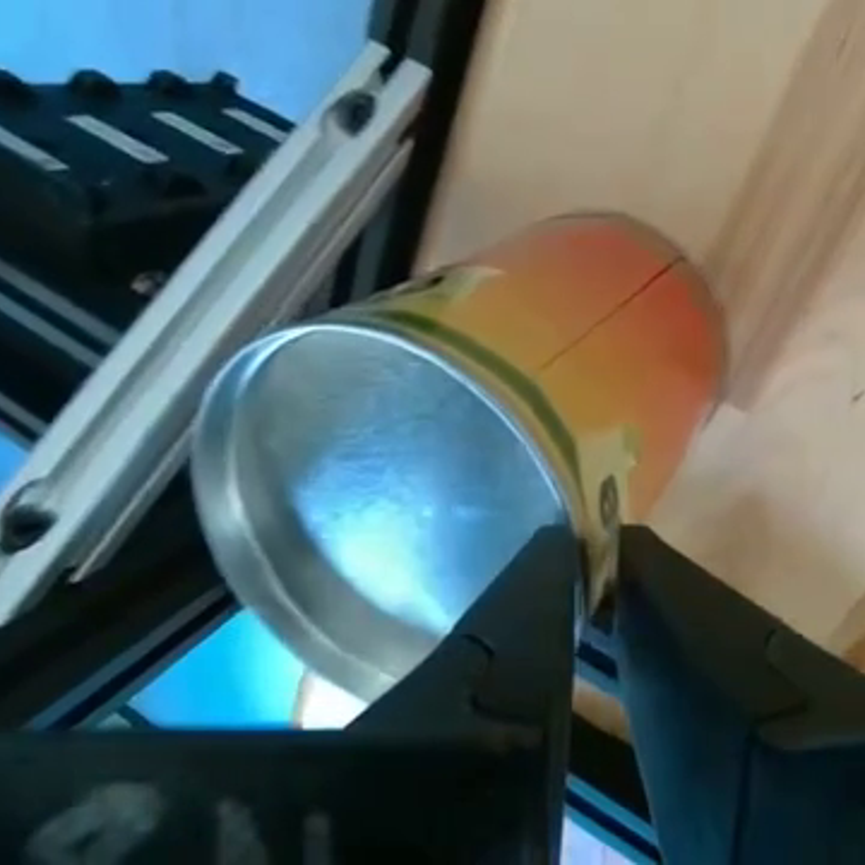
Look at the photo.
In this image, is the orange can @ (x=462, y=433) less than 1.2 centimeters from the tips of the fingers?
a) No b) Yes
a)
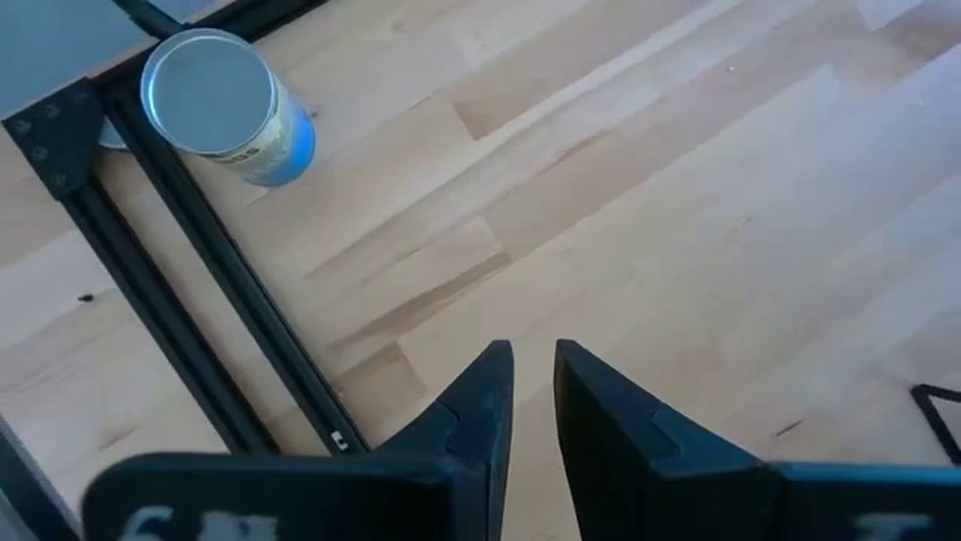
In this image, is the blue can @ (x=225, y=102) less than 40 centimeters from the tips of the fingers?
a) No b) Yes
b)
